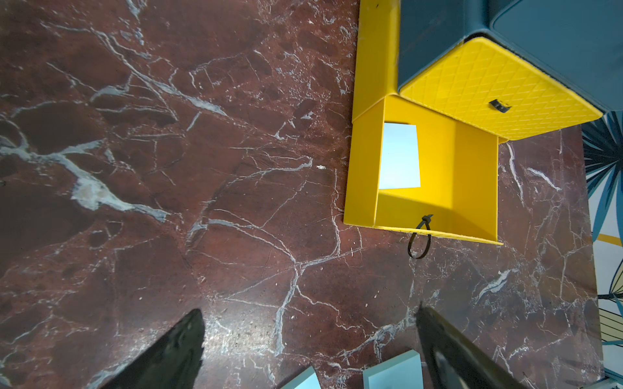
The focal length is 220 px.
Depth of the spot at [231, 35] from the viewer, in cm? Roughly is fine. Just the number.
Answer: 23
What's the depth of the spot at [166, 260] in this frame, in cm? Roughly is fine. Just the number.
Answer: 19
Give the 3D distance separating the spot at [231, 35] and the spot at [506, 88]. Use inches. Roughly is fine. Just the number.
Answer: 10
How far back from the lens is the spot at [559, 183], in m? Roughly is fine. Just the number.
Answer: 0.47
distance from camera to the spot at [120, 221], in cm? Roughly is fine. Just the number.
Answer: 18
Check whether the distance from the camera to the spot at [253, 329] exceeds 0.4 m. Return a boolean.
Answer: false
